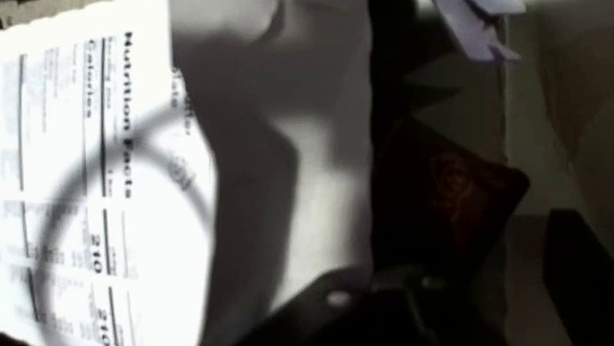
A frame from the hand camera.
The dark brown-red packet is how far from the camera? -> around 6.5 inches
